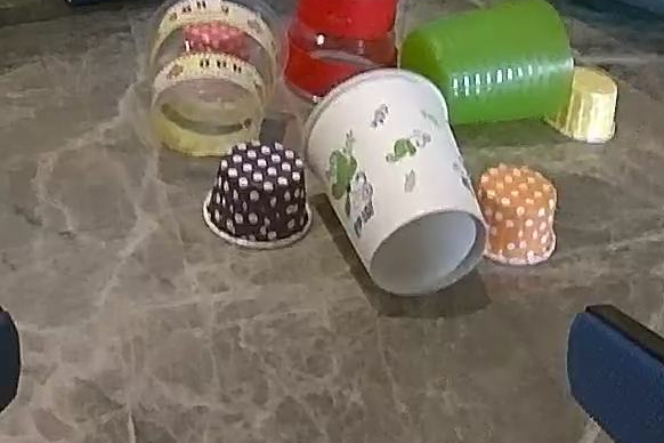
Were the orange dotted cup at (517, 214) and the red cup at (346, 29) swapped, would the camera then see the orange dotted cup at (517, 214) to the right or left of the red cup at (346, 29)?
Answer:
left
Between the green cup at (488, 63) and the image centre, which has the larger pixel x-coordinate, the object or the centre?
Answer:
the object
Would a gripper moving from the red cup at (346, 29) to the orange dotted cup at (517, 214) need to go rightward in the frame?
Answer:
yes
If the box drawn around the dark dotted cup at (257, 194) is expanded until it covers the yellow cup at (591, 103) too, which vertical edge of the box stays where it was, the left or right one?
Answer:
left
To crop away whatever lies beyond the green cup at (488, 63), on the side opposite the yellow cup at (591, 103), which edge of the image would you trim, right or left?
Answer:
left
